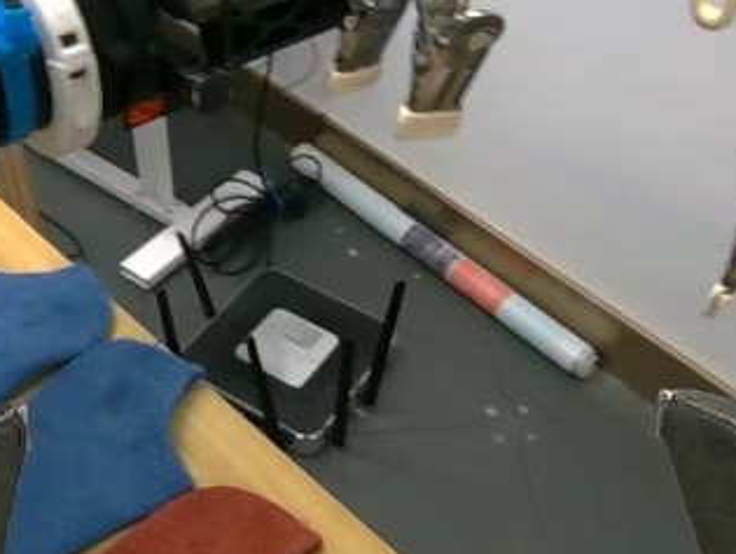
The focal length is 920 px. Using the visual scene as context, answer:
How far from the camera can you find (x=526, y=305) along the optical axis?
1.304 meters

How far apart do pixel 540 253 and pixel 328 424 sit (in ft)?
1.334

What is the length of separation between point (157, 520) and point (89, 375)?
0.295 feet

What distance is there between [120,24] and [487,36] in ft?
0.352

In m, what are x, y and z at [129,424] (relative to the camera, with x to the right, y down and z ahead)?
(-0.112, 0.069, 0.418)

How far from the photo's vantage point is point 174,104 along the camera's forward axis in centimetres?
27.8

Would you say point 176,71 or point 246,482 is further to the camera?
point 246,482

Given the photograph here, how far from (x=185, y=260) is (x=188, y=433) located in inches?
35.00

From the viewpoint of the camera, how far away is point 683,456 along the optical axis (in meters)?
0.106

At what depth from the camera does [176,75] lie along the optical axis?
26.4 centimetres

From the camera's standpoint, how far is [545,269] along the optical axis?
1292mm

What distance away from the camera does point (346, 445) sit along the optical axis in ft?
3.835

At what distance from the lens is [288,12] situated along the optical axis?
275 millimetres

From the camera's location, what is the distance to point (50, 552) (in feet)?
1.211

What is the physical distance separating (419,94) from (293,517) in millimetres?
194

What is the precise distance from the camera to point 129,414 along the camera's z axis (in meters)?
0.421

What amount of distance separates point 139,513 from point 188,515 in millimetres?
23

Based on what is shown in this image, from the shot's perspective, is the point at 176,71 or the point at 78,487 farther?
the point at 78,487

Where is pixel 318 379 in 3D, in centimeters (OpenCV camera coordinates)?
(-6.3, 13.0, 114.4)

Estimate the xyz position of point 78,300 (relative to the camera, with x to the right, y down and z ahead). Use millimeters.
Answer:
(-152, 12, 467)
